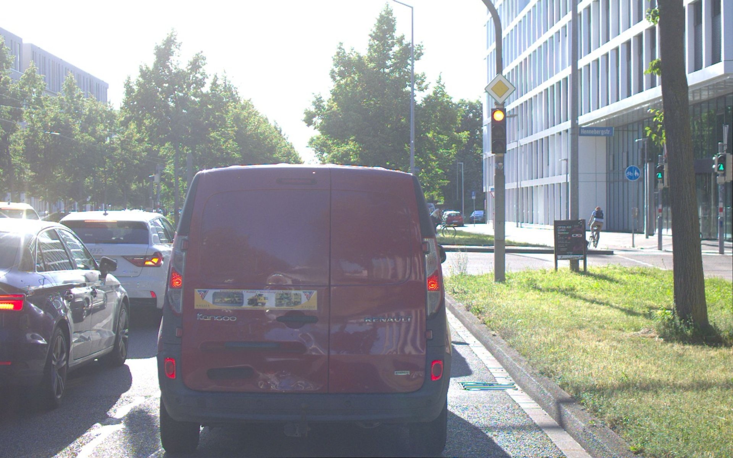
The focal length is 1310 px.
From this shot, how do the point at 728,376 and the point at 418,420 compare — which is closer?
the point at 418,420

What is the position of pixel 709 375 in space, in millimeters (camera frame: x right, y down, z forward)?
(2868, 1250, 10856)

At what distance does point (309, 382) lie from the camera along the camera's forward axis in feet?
24.5

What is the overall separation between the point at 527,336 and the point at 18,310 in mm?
6669

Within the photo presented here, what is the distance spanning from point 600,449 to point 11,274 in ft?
14.1

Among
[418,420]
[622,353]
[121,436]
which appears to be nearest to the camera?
[418,420]

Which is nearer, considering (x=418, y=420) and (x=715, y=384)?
(x=418, y=420)

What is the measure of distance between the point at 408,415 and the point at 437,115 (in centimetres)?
5955

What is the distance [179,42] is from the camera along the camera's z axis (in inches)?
2721

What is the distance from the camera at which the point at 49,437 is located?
867 centimetres

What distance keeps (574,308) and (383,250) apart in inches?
426

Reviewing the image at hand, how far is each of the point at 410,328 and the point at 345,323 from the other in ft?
1.24

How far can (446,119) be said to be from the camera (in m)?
66.5

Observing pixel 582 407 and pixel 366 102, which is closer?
pixel 582 407

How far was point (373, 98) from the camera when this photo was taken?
2604 inches

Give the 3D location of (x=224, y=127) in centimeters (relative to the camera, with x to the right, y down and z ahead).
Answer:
(-730, -504, 6847)

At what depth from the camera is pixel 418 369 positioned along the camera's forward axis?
7.55 meters

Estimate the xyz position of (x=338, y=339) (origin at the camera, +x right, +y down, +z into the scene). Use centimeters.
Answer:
(-15, 66, 757)

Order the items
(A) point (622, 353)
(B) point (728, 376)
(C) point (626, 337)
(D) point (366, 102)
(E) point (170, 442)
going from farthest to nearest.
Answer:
(D) point (366, 102)
(C) point (626, 337)
(A) point (622, 353)
(B) point (728, 376)
(E) point (170, 442)

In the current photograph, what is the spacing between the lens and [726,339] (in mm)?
13455

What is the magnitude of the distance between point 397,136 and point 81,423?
57506 mm

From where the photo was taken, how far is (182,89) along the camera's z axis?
222 feet

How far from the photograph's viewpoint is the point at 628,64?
70.2 m
